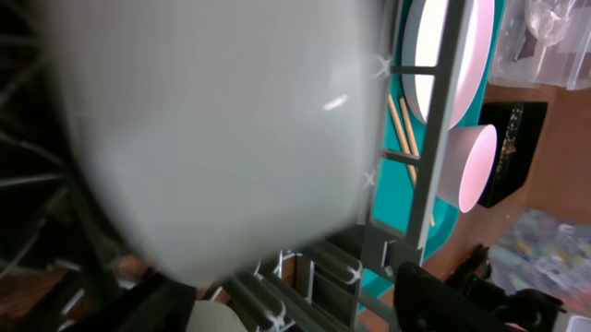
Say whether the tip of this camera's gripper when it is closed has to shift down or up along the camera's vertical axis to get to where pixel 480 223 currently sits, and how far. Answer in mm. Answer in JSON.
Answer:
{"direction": "down", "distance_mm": 94}

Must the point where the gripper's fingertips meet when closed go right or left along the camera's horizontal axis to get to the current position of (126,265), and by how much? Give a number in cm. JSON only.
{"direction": "left", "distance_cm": 9.3}

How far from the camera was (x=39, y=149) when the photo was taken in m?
0.12

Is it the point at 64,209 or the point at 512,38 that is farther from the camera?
the point at 512,38

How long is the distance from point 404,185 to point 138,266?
0.30 m

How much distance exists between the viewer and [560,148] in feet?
2.94

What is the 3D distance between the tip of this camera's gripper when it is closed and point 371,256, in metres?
0.14

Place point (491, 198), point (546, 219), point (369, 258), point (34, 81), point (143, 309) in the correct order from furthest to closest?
point (546, 219)
point (491, 198)
point (369, 258)
point (34, 81)
point (143, 309)

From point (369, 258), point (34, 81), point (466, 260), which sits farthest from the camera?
point (466, 260)

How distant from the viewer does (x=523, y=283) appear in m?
1.06

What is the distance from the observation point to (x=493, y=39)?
15.88 inches

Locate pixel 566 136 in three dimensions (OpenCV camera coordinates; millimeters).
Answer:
(798, -88, 878)

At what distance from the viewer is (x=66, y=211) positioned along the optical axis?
13.2cm

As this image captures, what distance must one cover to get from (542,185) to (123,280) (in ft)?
3.87

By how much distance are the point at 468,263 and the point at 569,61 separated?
438 millimetres

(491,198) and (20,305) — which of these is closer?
(20,305)

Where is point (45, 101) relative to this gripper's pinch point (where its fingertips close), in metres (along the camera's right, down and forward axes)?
(-0.099, -0.060, 0.023)

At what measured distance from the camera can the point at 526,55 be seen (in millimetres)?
457

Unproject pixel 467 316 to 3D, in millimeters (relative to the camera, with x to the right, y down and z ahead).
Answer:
(35, 31, 61)

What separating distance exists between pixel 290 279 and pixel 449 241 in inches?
16.01

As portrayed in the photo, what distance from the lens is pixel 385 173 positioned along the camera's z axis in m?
0.33

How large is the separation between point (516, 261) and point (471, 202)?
0.89 m

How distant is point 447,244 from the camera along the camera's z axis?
21.60 inches

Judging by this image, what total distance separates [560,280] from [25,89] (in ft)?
4.45

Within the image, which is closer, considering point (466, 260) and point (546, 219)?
point (466, 260)

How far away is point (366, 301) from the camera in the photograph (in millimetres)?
224

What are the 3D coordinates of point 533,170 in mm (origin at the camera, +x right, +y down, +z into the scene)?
(755, 11, 947)
